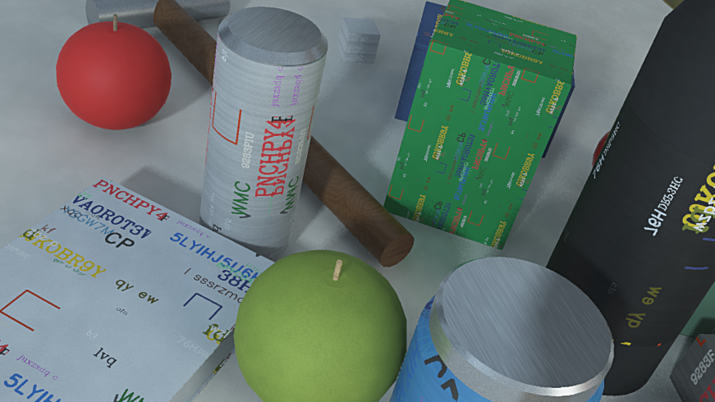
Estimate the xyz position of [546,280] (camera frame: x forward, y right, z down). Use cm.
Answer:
(33.8, 8.0, 3.4)

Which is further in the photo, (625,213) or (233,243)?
(233,243)

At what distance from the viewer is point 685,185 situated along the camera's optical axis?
340 mm

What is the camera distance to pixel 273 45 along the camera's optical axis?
368mm

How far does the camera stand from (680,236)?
0.35 metres

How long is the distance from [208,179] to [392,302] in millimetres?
128

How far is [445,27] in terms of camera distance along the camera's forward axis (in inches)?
17.71

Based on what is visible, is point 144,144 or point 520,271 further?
point 144,144

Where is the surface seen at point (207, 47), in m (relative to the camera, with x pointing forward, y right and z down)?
(0.573, -0.108, -0.110)

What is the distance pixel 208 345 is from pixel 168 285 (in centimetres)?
4.3

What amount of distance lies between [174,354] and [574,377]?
175 mm

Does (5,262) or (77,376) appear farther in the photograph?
(5,262)

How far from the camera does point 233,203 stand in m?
0.41

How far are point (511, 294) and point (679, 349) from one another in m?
0.19

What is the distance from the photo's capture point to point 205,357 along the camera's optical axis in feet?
1.19

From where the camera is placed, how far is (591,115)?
0.66 m

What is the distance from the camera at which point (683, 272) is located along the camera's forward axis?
366mm
